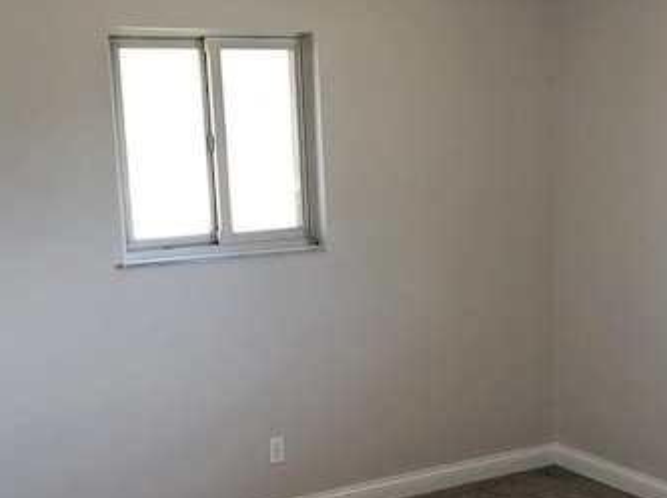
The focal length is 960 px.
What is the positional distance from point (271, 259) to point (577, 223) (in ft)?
4.81

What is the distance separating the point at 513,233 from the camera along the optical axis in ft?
14.5

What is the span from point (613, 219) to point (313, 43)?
1502mm

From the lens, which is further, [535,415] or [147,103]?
[535,415]

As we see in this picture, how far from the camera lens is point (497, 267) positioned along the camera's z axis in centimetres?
438

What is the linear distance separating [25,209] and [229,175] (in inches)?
32.2

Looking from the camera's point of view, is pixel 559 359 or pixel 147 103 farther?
pixel 559 359

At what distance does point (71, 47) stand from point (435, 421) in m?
2.20

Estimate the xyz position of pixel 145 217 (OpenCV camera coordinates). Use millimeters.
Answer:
(-726, -121, 3758)

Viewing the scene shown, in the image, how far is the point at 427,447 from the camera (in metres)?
4.30

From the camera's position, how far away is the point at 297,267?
3.94 meters

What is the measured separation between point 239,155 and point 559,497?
6.68ft

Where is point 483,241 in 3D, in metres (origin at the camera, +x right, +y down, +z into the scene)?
(0.68, -0.03, 4.33)

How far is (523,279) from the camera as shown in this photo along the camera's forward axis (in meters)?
4.46

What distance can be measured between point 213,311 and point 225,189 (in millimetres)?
489

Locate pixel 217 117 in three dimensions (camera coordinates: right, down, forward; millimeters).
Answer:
(-453, -514, 3827)

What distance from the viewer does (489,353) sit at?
440cm

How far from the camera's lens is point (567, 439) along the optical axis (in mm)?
4551

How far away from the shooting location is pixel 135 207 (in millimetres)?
3736

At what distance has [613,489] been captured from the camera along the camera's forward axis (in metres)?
4.24
